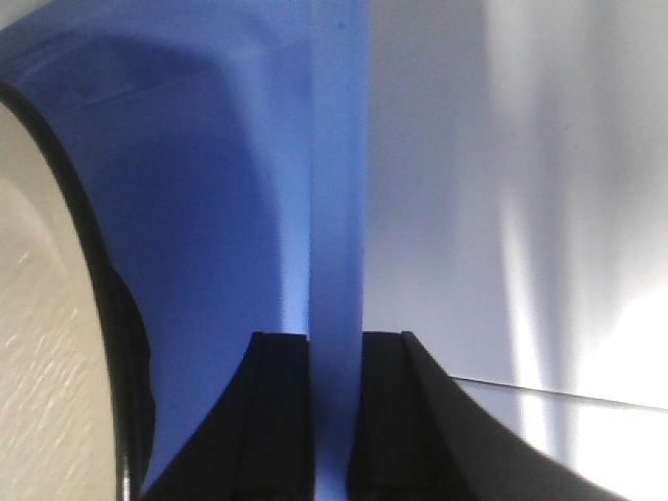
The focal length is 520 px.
### Which of pixel (311, 451) and pixel (467, 61) is at the greater distance from the camera?
Pixel (467, 61)

### How far does the camera sit from pixel (362, 186)? Roughly is fine.
8 cm

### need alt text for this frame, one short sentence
Dark gripper fingers straddle a blue edge, with a beige rounded object on the left and a pale shiny surface on the right.

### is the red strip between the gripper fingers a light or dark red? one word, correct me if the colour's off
Blue

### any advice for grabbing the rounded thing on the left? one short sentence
Approach it from its exposed edge and close the fingers gently so it doesn't slip or tip.

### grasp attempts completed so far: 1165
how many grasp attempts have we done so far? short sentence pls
1165 grasp attempts have been completed so far.

### Give me the range from the camera to the disk at (43, 312). Roughly is fine.
18 cm

